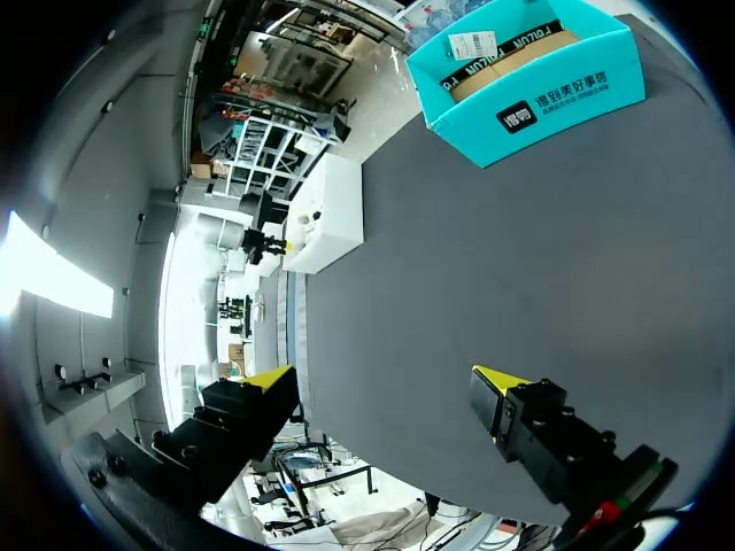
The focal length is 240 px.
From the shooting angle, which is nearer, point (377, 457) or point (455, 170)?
point (455, 170)

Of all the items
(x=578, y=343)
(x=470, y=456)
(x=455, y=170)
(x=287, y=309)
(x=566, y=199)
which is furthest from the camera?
(x=287, y=309)

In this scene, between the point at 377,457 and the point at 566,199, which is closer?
the point at 566,199

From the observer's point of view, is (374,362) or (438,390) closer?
(438,390)

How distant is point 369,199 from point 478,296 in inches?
18.42

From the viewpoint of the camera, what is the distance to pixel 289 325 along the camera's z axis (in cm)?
126.6

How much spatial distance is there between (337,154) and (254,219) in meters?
1.775

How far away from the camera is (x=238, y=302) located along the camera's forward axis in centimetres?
350.8

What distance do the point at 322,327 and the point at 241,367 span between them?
3.905m

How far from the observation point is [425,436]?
1.451 ft

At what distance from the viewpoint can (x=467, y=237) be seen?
42.6 cm

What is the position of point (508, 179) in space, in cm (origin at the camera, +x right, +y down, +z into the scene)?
(21.9, -18.3, 36.0)

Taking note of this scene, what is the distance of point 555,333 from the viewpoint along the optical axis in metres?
0.282

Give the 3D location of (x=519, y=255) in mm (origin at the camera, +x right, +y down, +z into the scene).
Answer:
(215, -43, 342)

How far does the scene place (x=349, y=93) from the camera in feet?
10.200

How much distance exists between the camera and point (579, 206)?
0.259m

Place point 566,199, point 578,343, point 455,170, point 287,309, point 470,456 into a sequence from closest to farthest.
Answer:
point 578,343 → point 566,199 → point 470,456 → point 455,170 → point 287,309

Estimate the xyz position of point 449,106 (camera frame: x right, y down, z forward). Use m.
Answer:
(0.140, -0.381, 0.406)

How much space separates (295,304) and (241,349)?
358.8cm

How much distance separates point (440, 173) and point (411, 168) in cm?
10.9

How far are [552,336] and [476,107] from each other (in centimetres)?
35.1

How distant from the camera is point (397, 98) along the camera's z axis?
205.8cm

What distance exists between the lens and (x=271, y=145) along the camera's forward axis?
11.773 feet
